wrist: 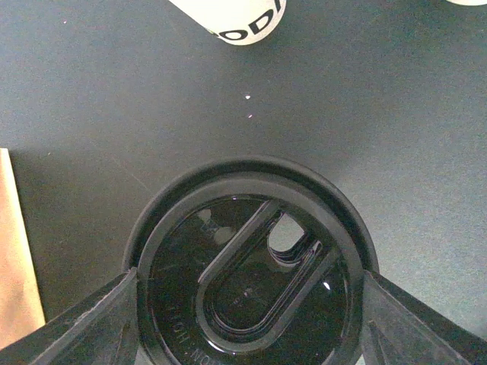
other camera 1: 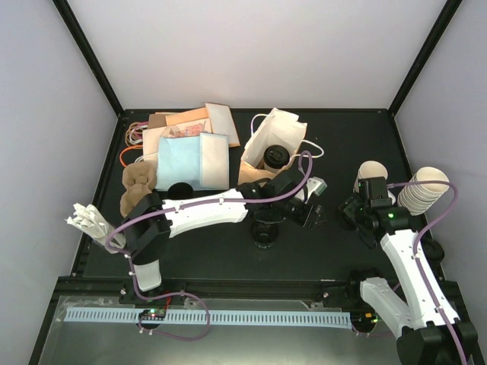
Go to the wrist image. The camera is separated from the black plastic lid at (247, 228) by 0.095 m.
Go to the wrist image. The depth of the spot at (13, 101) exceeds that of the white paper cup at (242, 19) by 0.118 m.
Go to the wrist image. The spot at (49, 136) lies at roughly 0.284 m from the camera.
